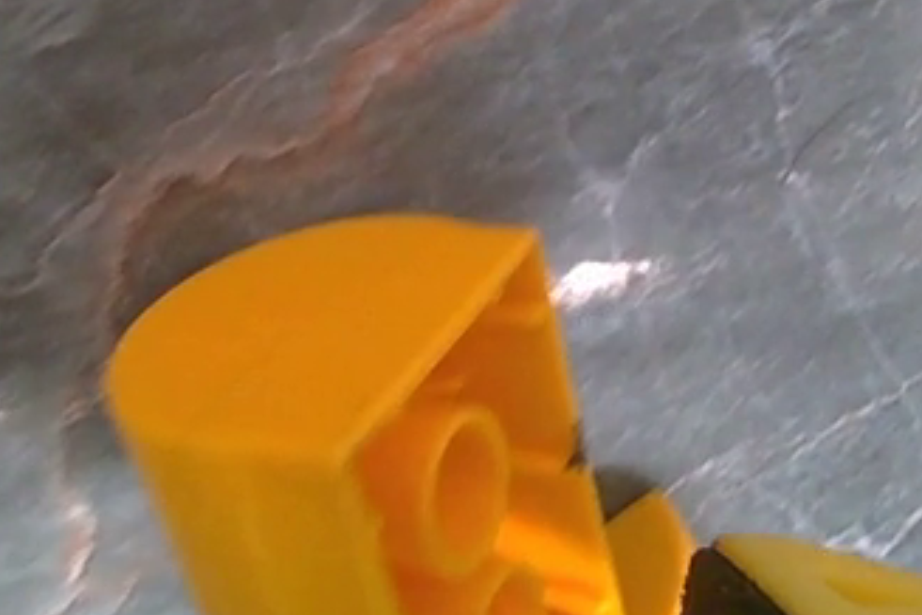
What's the camera depth reading for the orange lego near [348, 404], in inches? A rough figure will do.
about 3 inches
Operator question: how far should I jog the arm left/right and up/down to center on the orange lego near [348, 404], in inches? A rough figure will do.
right 0 inches and up 1 inch
